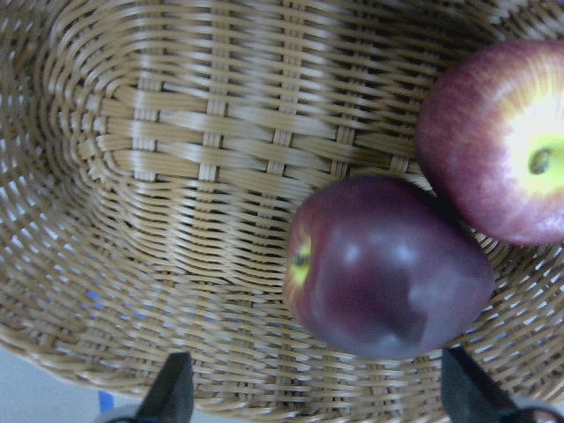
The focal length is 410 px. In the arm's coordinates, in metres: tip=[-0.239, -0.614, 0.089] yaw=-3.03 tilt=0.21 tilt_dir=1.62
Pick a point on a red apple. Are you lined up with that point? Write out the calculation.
Red apple: at (490, 127)
Spot straight below the gripper: (312, 337)
Gap right in the image: about 0.060 m
Gap up in the image: about 0.090 m
Image right, in the arm's axes = (cos(yaw), sin(yaw)) = (cos(-3.03), sin(-3.03)) = (-0.994, -0.111)
Image up, in the arm's axes = (-sin(yaw), cos(yaw)) = (0.111, -0.994)
Move = gap right * image right + gap up * image up = 0.060 * (-0.994, -0.111) + 0.090 * (0.111, -0.994) = (-0.050, -0.096) m
Goal = tip + move = (-0.239, -0.614) + (-0.050, -0.096) = (-0.289, -0.710) m
Distance to move = sqrt((-0.050)^2 + (-0.096)^2) = 0.108 m
Lined up (within 0.02 m)? 0.108 >= 0.02, so no
